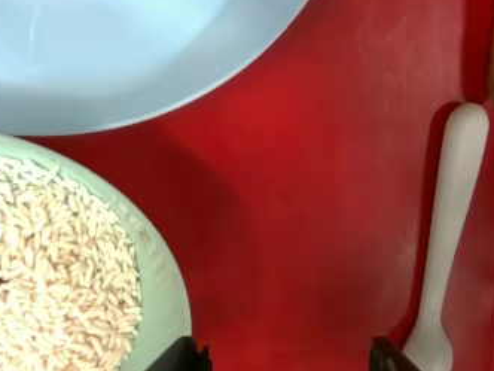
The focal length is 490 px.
Input: Sharing only one half of the picture, left or right, which half would mostly show the white spoon at (x=427, y=347)?
Output: right
Input: Where should a robot be, left or right of the white spoon at (x=427, y=347), to push it away from the side edge of the picture it's nearest?
Output: right
